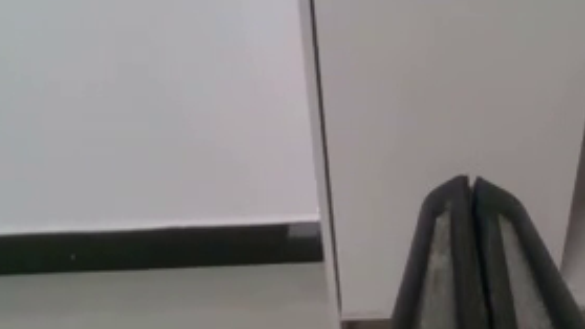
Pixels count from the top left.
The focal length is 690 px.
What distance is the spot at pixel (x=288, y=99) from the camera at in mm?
913 mm
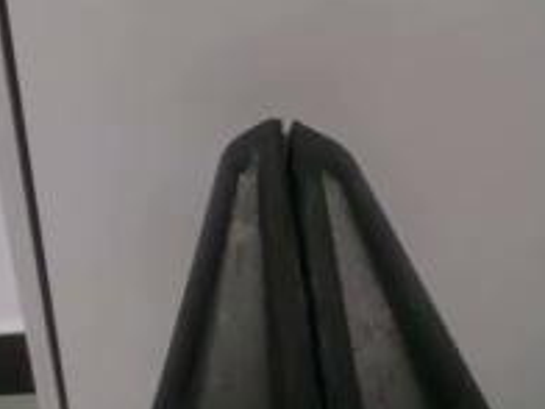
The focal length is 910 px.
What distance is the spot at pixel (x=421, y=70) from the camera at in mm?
320 mm
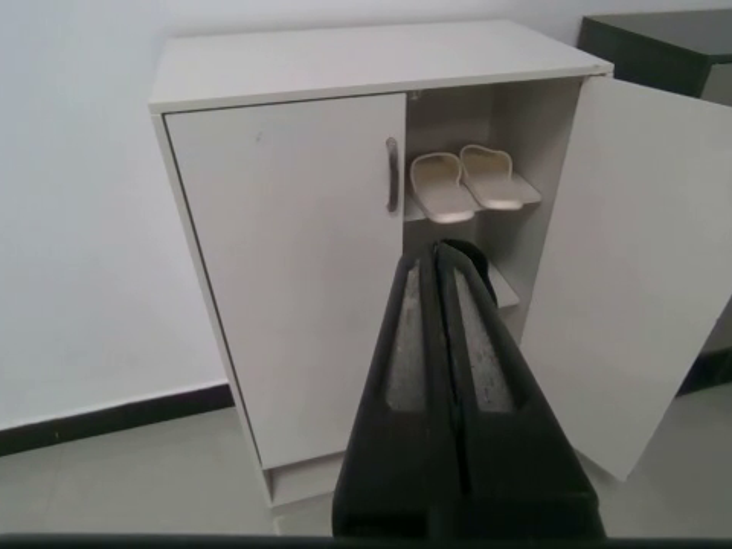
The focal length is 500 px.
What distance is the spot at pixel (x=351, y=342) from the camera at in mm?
716 mm
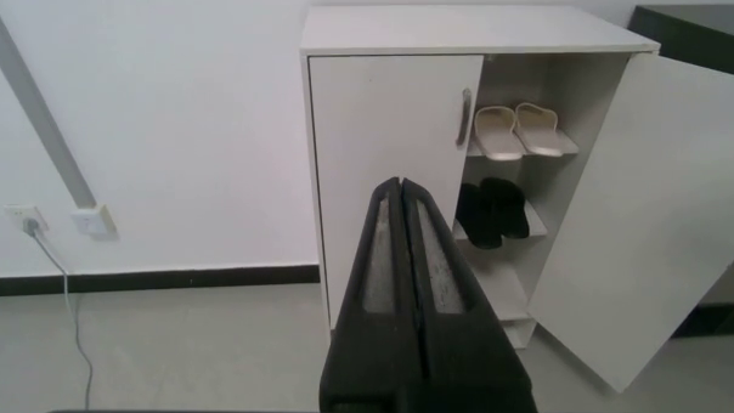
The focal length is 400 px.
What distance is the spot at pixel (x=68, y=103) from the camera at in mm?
816 mm
